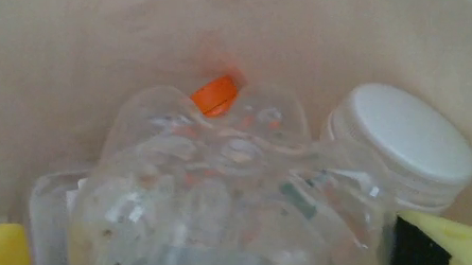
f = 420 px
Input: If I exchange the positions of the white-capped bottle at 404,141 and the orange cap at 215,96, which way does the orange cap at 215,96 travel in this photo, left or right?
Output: right
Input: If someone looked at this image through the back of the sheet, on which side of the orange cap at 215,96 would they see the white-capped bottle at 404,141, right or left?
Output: left
